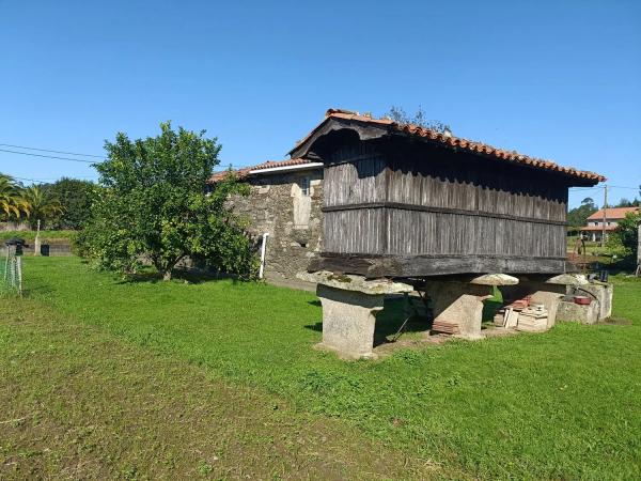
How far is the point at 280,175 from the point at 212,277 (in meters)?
4.35

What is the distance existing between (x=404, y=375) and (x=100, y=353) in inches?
172

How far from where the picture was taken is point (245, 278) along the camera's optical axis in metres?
15.4

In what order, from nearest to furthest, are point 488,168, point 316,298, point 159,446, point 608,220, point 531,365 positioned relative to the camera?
1. point 159,446
2. point 531,365
3. point 488,168
4. point 316,298
5. point 608,220

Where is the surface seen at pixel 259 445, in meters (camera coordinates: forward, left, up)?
(4.20, 0.55, -1.83)

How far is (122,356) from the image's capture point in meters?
6.76

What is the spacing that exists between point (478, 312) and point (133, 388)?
605 cm

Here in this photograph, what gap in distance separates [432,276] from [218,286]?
24.9 ft

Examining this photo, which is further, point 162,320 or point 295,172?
point 295,172

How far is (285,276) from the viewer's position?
14.8 meters

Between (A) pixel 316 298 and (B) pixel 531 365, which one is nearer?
(B) pixel 531 365

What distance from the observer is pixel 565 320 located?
11336 millimetres

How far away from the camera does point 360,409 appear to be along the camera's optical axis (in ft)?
16.4

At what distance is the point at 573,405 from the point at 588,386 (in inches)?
36.3

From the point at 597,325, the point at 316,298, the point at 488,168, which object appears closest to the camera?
the point at 488,168

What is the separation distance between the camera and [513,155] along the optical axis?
8.10m

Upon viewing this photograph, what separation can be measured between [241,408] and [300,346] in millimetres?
2691

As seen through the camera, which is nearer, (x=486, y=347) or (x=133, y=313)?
(x=486, y=347)

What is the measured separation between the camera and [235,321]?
9516 mm

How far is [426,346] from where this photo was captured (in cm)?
800

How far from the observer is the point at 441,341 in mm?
8461

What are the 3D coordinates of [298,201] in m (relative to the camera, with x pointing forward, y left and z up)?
(14.20, 0.66, 1.18)

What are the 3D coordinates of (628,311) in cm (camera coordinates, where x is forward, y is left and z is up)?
(1302, -853, -197)
